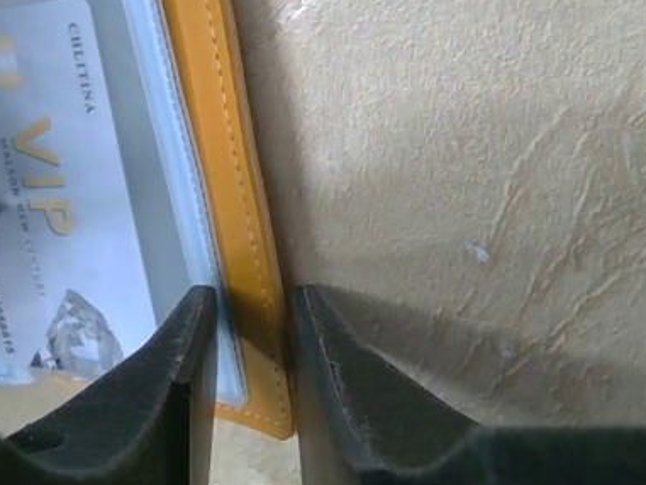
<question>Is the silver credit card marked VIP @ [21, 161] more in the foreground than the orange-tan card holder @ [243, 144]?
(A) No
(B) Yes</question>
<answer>(A) No</answer>
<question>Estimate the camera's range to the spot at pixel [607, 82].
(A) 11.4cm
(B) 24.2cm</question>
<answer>(A) 11.4cm</answer>
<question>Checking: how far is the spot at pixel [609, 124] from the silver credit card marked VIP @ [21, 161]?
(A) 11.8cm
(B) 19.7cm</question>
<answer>(A) 11.8cm</answer>
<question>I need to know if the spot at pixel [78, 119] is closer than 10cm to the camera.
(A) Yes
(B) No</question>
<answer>(B) No</answer>
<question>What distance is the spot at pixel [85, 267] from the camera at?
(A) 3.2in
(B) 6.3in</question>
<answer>(B) 6.3in</answer>
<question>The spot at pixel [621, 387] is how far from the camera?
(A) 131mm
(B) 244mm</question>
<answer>(A) 131mm</answer>
